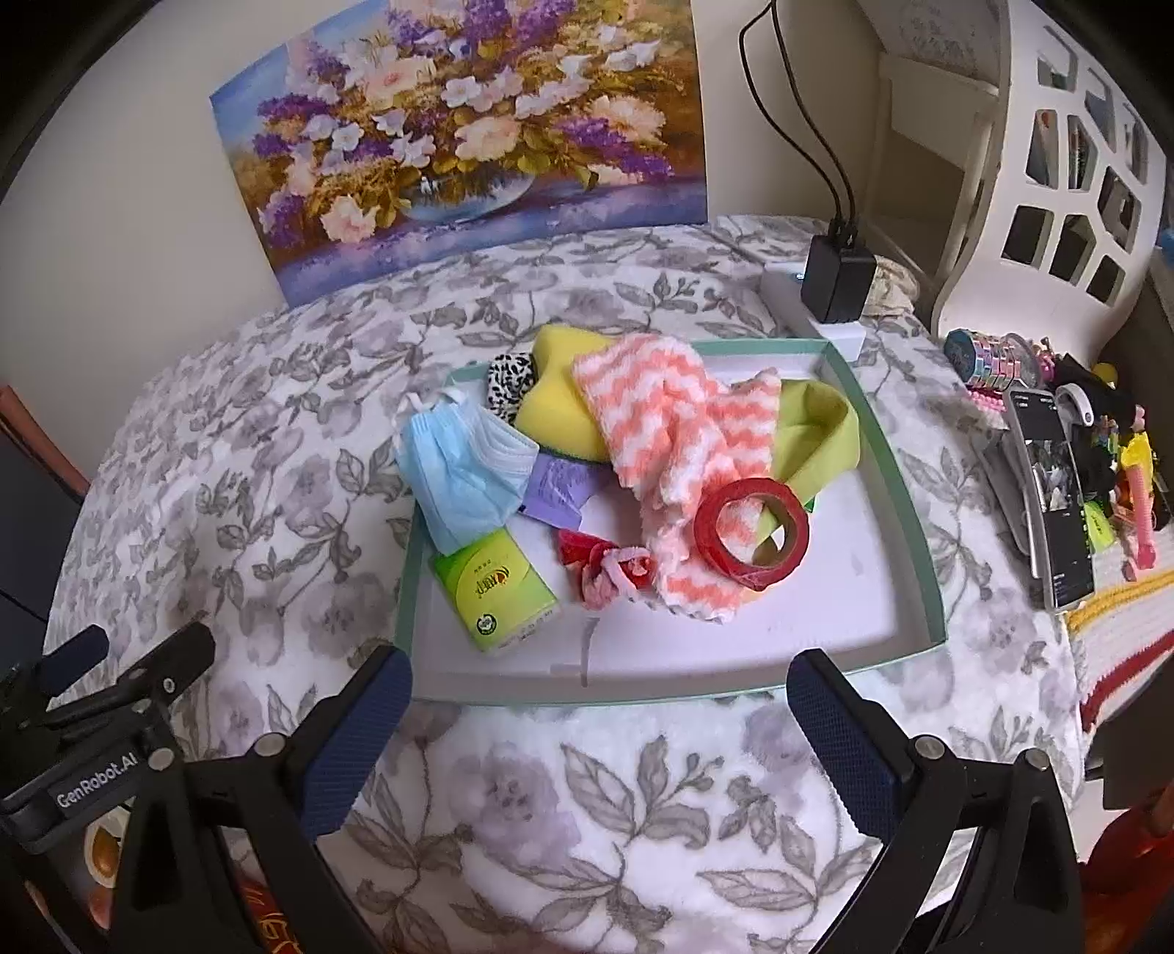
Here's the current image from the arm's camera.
**If the blue face mask were picked up and set down at the red tape roll, which way would it have moved across the image: left or right? Format: JSON**
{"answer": "right"}

**Look at the red tape roll. Is the flower painting farther from the camera than that, or closer? Format: JSON**
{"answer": "farther"}

**Consider the red tape roll. Is the flower painting to its right or its left in the image? Format: JSON**
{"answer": "left"}

**In the image, to move the blue face mask to the flower painting, is the direction down or up? Format: JSON**
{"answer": "up"}

